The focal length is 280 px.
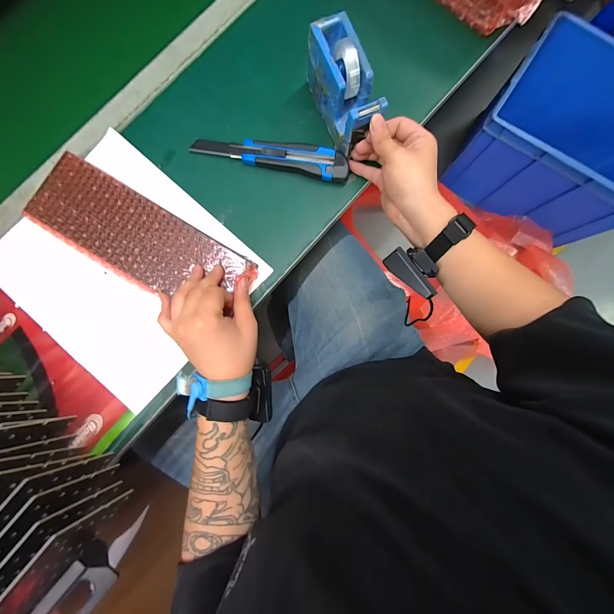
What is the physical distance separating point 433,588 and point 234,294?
291mm

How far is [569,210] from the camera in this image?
2.960ft

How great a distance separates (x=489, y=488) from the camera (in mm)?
155

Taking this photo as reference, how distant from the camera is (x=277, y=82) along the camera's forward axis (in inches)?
15.52

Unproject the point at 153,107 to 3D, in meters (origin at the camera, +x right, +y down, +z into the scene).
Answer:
(-0.216, -0.282, 0.398)

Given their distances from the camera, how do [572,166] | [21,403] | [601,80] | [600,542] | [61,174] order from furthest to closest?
1. [601,80]
2. [572,166]
3. [61,174]
4. [21,403]
5. [600,542]

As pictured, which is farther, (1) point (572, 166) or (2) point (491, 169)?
(2) point (491, 169)

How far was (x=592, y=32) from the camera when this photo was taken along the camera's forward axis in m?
0.812

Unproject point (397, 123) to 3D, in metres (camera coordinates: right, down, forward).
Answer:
(0.108, -0.219, 0.335)

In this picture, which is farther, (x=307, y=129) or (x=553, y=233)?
(x=553, y=233)

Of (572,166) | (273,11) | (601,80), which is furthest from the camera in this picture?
(601,80)

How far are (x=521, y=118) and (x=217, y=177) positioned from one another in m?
1.231

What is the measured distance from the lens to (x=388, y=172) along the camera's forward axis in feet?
1.052

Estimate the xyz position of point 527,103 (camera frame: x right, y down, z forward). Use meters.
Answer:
(0.782, -0.724, 1.001)

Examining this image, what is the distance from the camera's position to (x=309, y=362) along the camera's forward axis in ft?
1.636

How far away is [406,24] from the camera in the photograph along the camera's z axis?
435mm

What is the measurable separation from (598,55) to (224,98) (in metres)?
1.200

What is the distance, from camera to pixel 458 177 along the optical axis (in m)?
1.056

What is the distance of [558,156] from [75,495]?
1248mm

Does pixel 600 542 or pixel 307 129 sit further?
pixel 307 129

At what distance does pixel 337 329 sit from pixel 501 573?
361 millimetres

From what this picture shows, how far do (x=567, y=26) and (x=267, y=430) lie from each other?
1.390 m

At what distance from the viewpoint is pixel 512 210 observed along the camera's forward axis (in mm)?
1030
